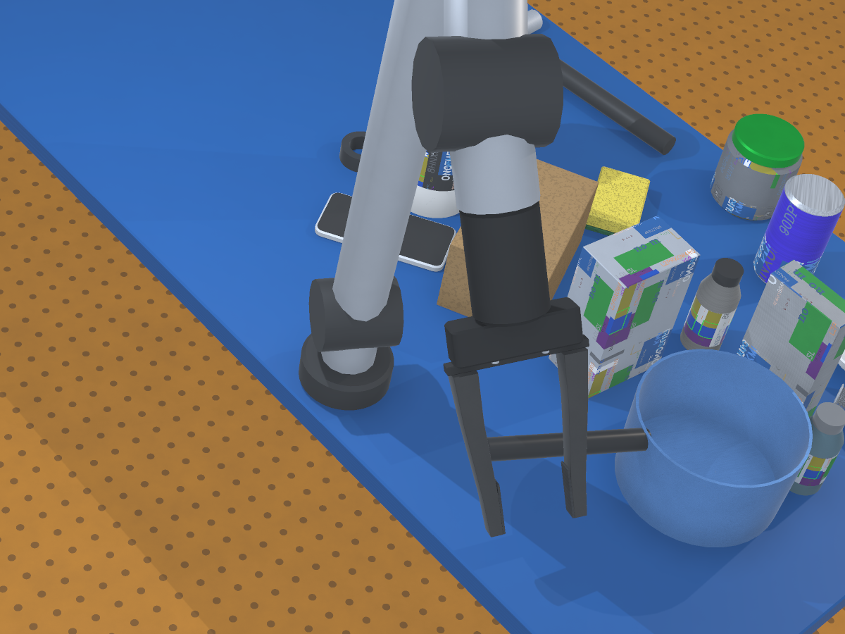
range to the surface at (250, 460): 2.31 m.
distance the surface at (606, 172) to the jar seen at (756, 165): 0.17 m.
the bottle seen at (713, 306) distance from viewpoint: 1.68 m.
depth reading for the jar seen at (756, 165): 1.84 m.
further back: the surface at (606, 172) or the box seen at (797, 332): The surface at (606, 172).
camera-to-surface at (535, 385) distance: 1.66 m.
